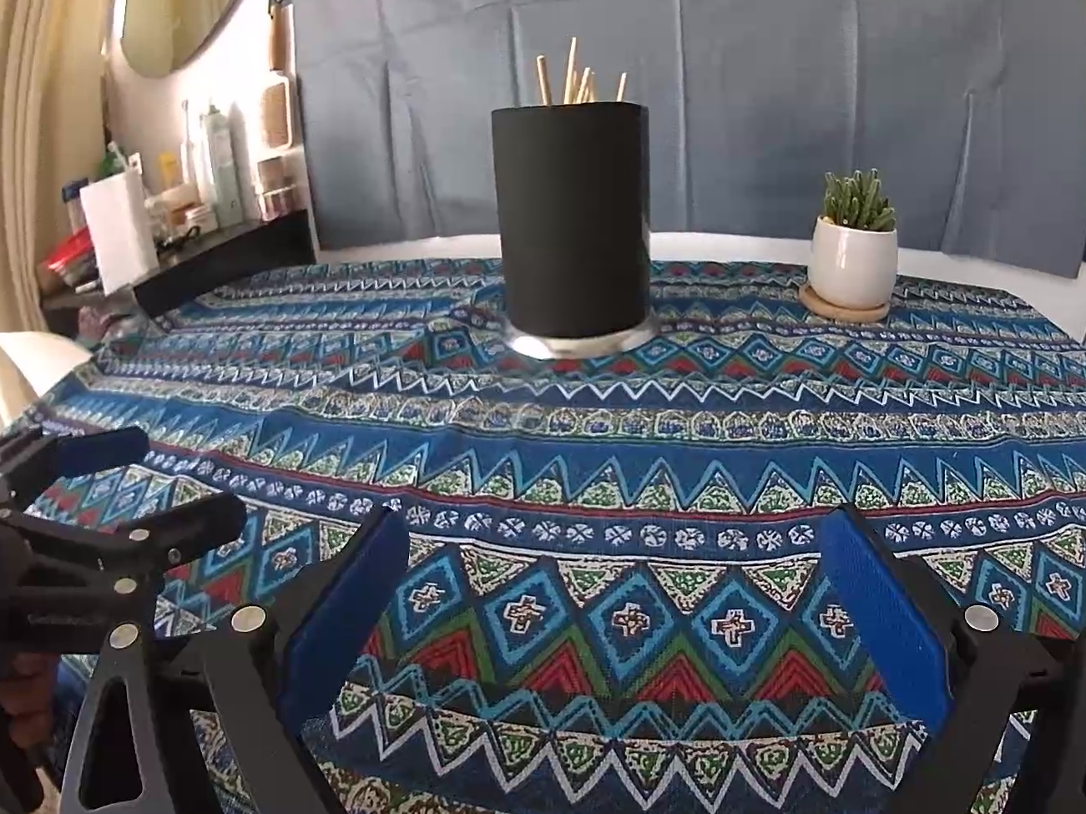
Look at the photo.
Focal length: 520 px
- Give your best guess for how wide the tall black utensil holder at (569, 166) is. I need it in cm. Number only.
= 9.7
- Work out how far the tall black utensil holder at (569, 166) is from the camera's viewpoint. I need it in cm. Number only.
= 29.2
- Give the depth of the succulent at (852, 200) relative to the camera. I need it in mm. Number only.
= 369
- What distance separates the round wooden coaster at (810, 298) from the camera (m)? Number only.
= 0.409
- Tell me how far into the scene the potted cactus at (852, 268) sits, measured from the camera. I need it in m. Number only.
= 0.373
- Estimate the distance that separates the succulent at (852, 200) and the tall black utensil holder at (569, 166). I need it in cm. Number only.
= 23.6
